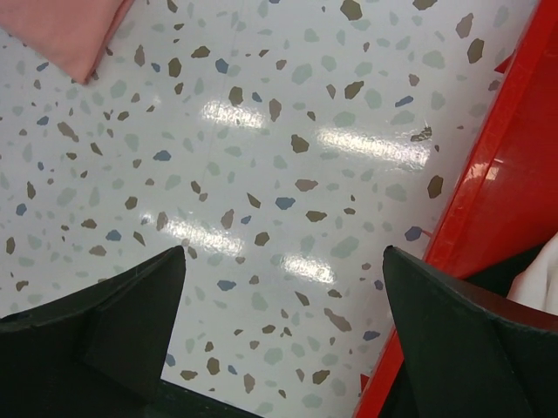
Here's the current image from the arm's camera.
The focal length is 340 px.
Along the viewing direction, how far away is the surface at <38, 148>, in millimetres? Answer in JSON. Answer: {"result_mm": 374}
Work out how far the salmon-pink t-shirt at <71, 30> is from the surface at <326, 301>. Measure in millimetres. Answer in JSON. Answer: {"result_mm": 381}
Is the surface at <505, 331> nearer to the point the photo was taken from than the surface at <326, 301>? Answer in JSON. Answer: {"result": true}
What is the Euclidean distance between the red tray at <488, 192> and the surface at <363, 340>, in millimetres? Answer in JSON. Answer: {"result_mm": 173}
Please tell me the depth of the red tray at <488, 192> as seen from the camera. Measure in millimetres. Answer in JSON. Answer: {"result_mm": 289}
Say which is more distant from the camera: the white t-shirt at <545, 279> or the salmon-pink t-shirt at <71, 30>. Answer in JSON. Answer: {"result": "salmon-pink t-shirt"}
In this image, which is closer: the surface at <57, 281> or the surface at <275, 113>? Answer in JSON. Answer: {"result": "surface at <275, 113>"}
Checking: how far is the surface at <275, 113> from the white t-shirt at <545, 279>, in millimetres? Answer in JSON. Answer: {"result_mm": 257}
